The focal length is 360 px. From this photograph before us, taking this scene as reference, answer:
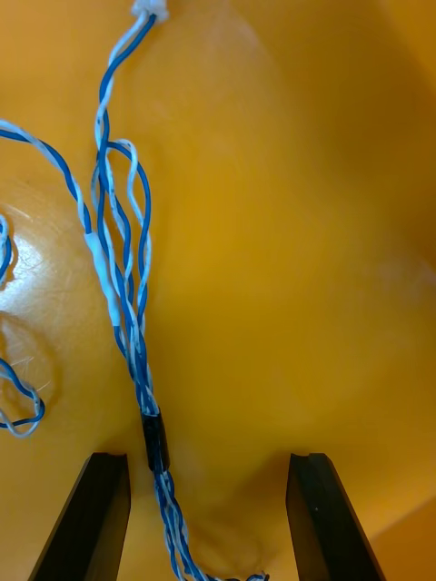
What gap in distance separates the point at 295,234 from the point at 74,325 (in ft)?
0.190

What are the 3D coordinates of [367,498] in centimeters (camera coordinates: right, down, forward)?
(4.9, 6.6, 11.2)

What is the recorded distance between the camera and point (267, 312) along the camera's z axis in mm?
91

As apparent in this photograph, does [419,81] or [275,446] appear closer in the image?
[419,81]

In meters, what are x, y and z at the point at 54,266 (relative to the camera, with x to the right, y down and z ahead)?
(-0.036, -0.006, 0.084)

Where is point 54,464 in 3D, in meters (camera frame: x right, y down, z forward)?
(-0.044, 0.049, 0.100)

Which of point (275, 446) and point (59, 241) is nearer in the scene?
point (59, 241)

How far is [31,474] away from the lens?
0.100m

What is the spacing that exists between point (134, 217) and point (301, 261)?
0.041 metres

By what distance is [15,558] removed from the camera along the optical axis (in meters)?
0.109

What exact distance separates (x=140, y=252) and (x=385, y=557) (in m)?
0.123

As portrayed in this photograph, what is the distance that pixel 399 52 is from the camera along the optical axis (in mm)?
75

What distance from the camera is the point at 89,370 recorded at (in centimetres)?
9.2

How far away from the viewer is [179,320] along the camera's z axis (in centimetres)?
9.0

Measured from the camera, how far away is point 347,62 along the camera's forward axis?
7.5 cm

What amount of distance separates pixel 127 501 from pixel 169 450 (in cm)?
1.8

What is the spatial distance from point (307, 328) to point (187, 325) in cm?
3.1

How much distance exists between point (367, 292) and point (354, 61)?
0.053 m

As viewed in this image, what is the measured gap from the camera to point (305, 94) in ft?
0.251

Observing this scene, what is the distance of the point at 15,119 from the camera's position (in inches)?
2.92

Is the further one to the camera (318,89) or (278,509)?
(278,509)
